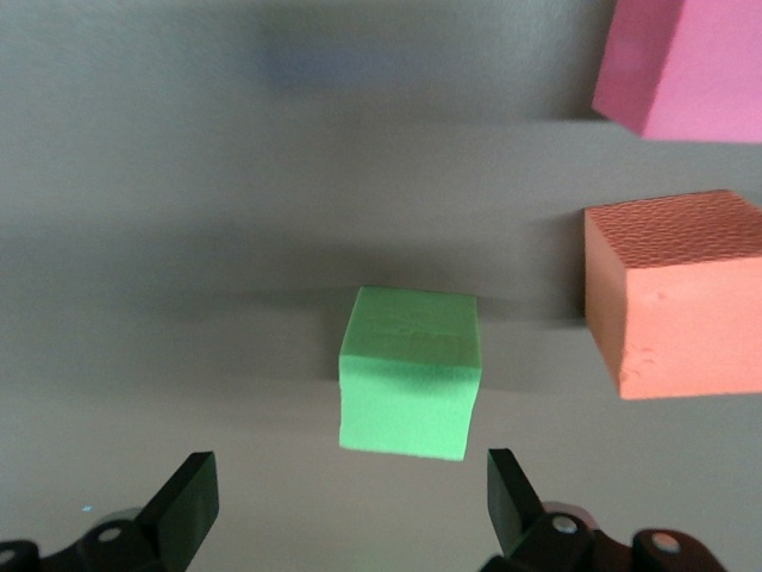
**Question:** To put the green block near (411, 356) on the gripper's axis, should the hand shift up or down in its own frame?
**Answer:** up

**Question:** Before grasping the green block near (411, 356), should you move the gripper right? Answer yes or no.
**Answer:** yes

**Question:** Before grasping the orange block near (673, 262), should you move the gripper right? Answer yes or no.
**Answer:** yes

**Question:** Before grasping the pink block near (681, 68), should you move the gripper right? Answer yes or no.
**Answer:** yes

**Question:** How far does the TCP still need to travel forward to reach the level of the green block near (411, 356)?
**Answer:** 1.4 in

